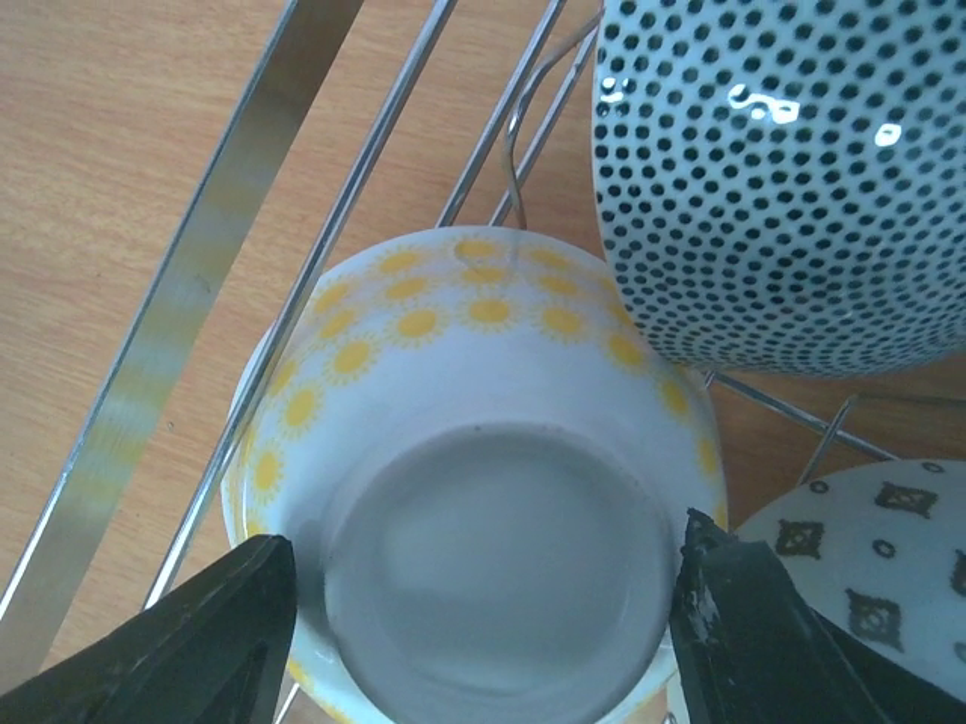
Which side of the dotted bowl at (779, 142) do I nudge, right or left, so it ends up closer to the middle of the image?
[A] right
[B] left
A
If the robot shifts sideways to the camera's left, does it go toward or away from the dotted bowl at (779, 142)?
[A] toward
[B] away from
B
